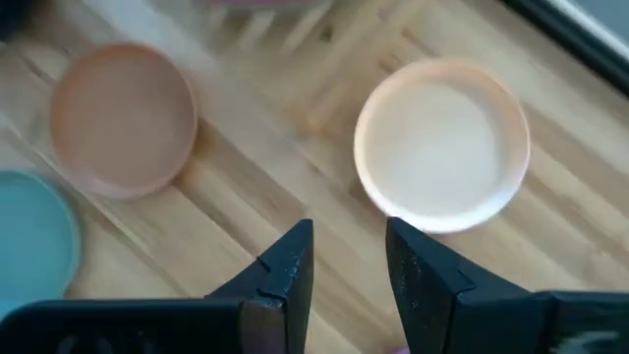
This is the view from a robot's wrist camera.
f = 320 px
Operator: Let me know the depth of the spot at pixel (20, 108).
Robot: About 40.8 centimeters
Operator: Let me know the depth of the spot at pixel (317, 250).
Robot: About 37.7 centimeters
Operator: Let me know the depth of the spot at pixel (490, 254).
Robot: About 36.1 centimeters
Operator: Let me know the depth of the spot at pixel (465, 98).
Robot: About 36.1 centimeters
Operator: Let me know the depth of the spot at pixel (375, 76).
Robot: About 36.9 centimeters
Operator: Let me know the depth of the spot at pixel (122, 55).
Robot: About 38.9 centimeters
